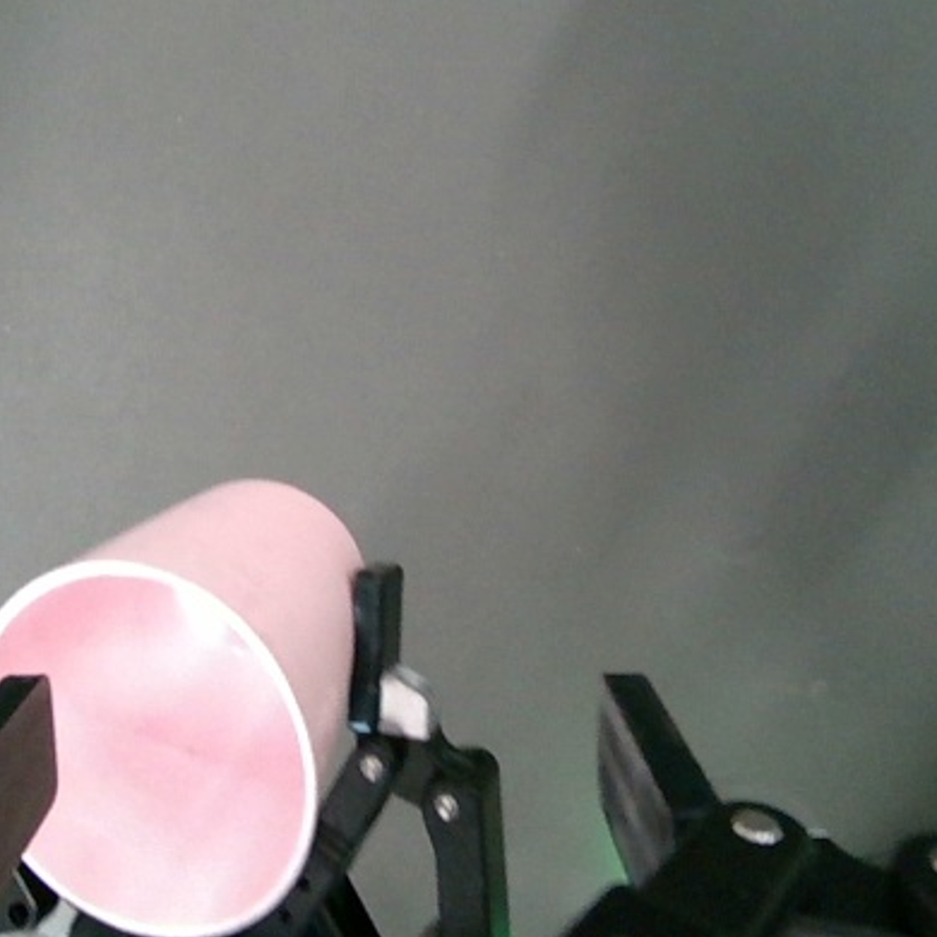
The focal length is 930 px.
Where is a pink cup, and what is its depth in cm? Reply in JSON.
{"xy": [191, 642], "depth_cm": 25.5}
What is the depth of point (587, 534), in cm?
69.4
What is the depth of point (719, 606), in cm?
71.9
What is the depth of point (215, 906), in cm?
21.6
